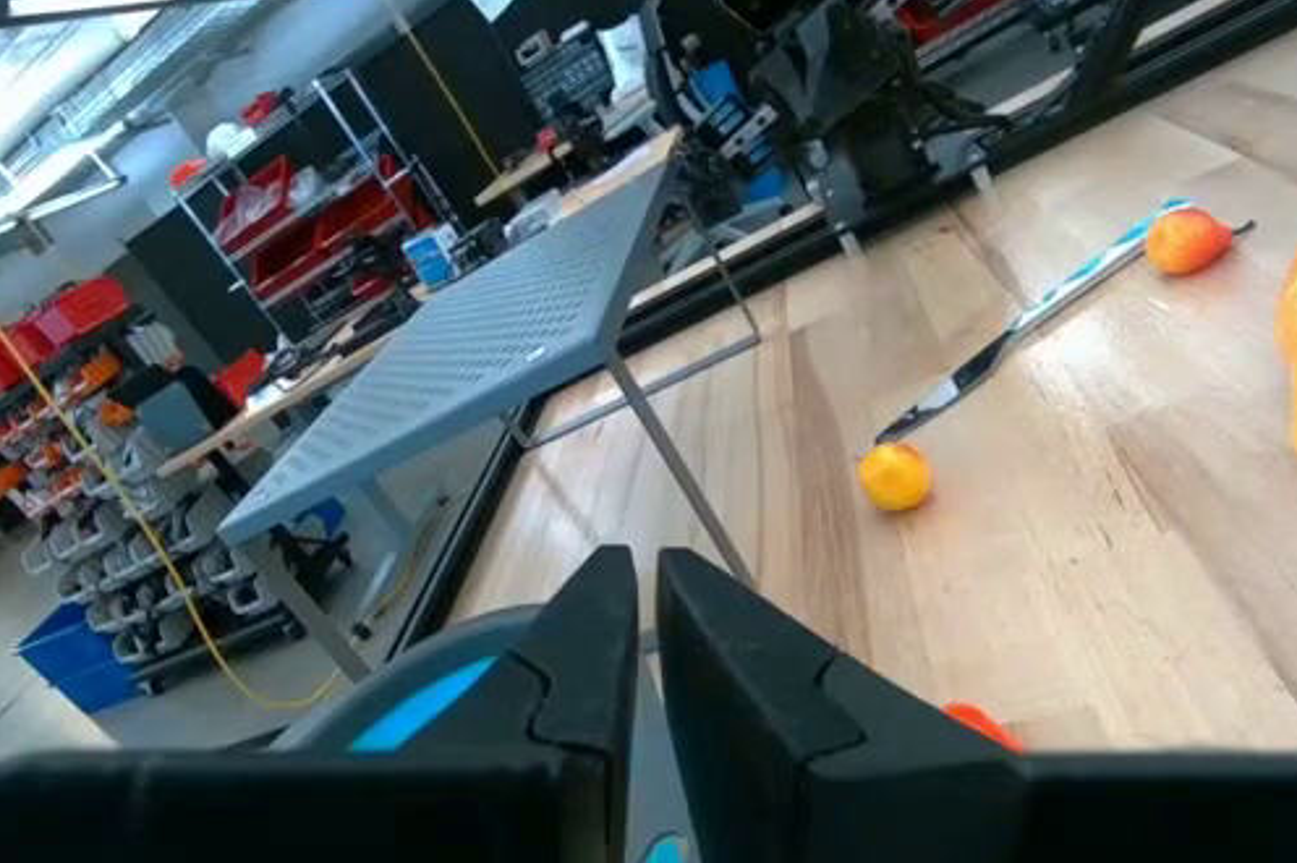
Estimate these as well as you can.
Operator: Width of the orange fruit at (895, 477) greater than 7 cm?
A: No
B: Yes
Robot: A
